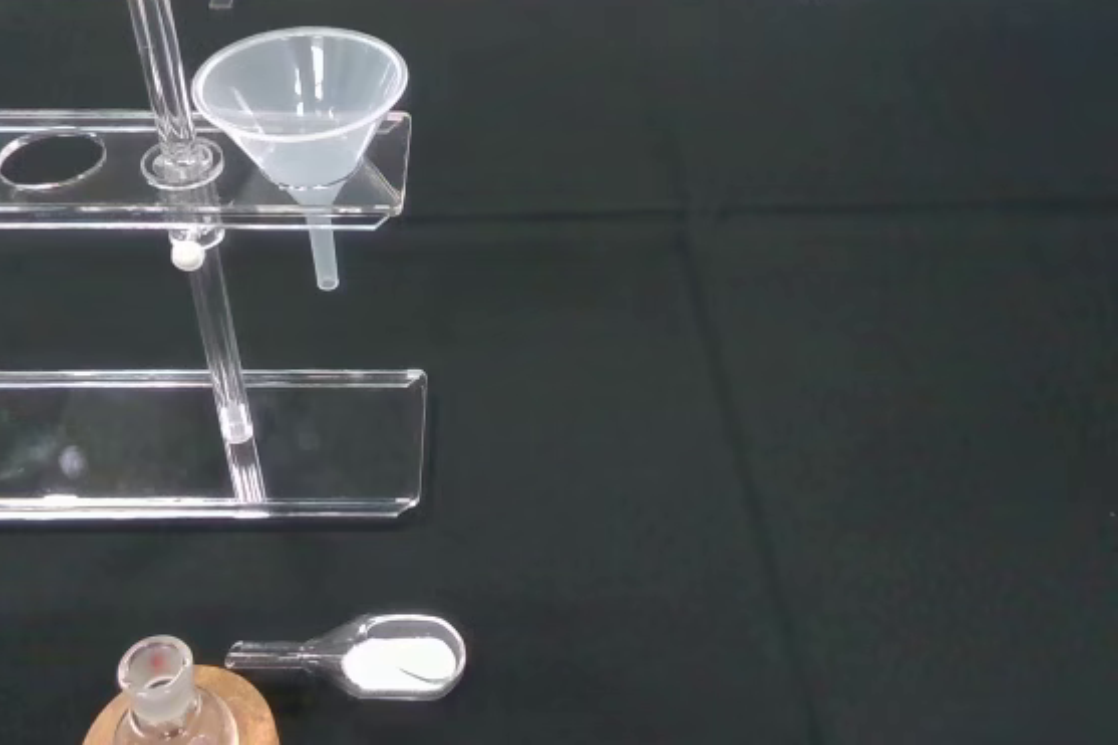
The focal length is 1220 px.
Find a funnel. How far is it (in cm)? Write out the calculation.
Position in the image: (300, 97)
Edges: (268, 176), (407, 81)
Size in pixels = √((407 − 268)² + (176 − 81)²) = 168 px
Actual size ≈ 7.0 cm
Depth = focal length × actual size / size in pixels = 1220 × 7.0 / 168 = 50.8 cm
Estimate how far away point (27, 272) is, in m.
0.77
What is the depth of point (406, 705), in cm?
54.1
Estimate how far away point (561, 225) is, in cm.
80.1
